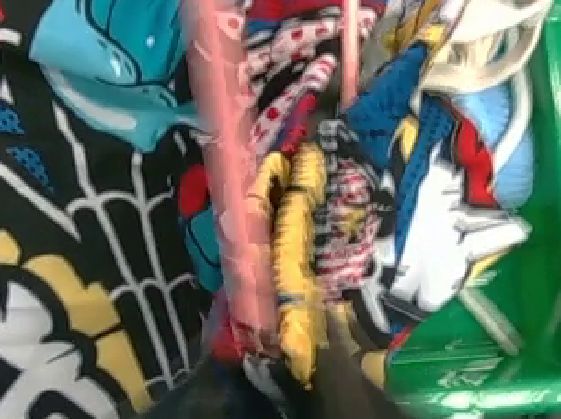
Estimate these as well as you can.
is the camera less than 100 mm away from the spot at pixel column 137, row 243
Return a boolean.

False

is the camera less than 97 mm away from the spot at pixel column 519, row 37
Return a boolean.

False

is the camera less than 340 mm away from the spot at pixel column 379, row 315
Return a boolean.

True

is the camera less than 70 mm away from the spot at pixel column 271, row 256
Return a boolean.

False

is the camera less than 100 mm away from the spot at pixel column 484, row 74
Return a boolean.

False

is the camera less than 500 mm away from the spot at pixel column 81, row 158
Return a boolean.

True

